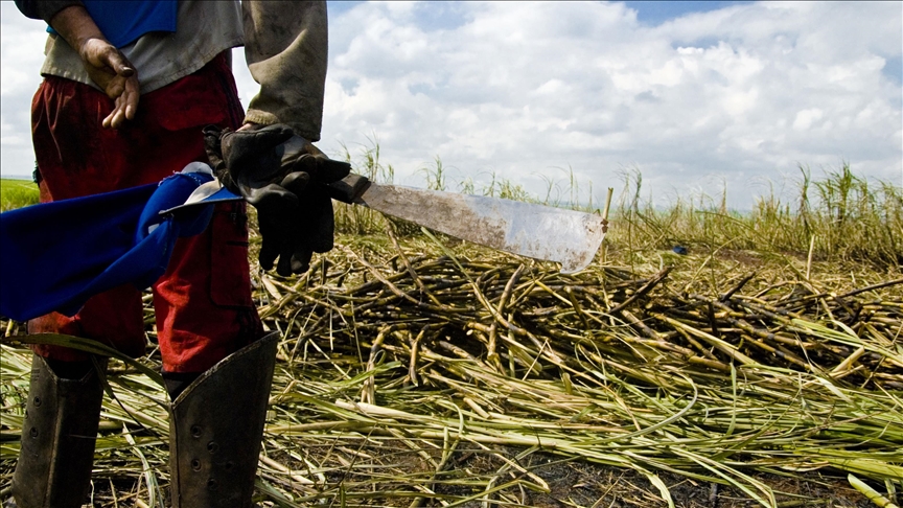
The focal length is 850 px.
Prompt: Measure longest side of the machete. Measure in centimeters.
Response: 57.9 centimeters

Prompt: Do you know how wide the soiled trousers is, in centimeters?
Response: 45.5 centimeters

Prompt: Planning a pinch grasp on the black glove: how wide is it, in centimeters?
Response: 13.5 centimeters

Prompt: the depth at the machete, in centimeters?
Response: 112.6 centimeters

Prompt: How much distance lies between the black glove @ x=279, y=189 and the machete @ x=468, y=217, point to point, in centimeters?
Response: 24.9 centimeters

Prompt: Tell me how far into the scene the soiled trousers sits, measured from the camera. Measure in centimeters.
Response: 135.2 centimeters

